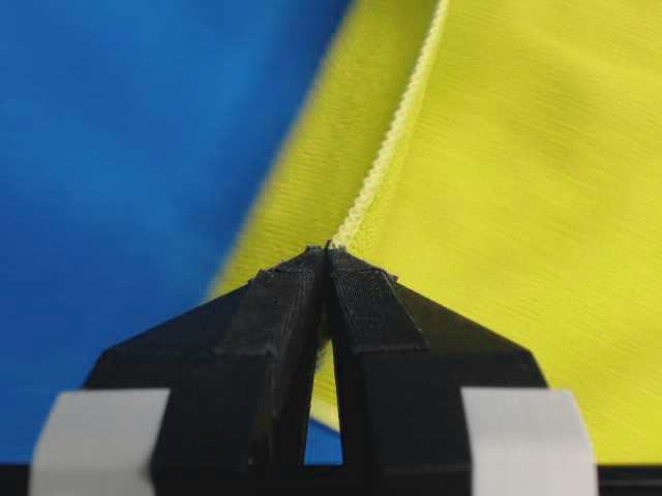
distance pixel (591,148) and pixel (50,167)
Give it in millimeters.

~179 millimeters

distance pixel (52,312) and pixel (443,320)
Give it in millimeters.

~146 millimeters

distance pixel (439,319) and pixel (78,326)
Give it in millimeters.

~139 millimeters

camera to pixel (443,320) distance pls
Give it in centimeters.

It's roughly 9.2 centimeters from the lens.

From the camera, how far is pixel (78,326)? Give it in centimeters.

Looks like 19.8 centimeters.

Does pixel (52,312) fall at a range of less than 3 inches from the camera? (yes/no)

no

